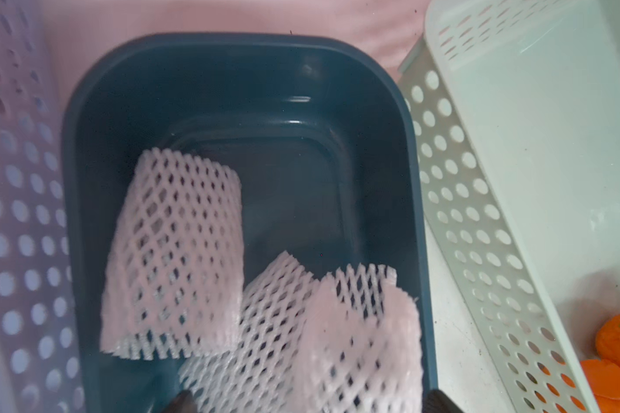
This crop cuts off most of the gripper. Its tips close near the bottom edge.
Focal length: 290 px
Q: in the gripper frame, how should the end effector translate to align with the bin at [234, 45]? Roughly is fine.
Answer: 4 cm to the left; 10 cm up
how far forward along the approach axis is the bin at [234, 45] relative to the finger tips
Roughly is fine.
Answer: approximately 10 cm
